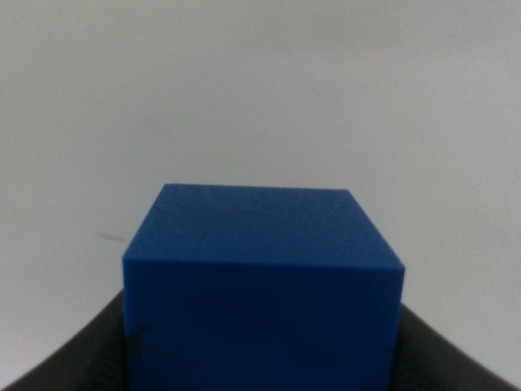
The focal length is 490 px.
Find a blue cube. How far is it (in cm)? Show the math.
Position in the image: (265, 269)
Endpoints: (125, 287), (401, 287)
Size in the image = 401 − 125 = 276 px
Physical size ≈ 5.3 cm
Distance = focal length × physical size ÷ size in the image = 490 × 5.3 ÷ 276 = 9.4 cm
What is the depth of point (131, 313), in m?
0.097
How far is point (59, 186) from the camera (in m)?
0.239
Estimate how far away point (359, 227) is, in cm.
11.5
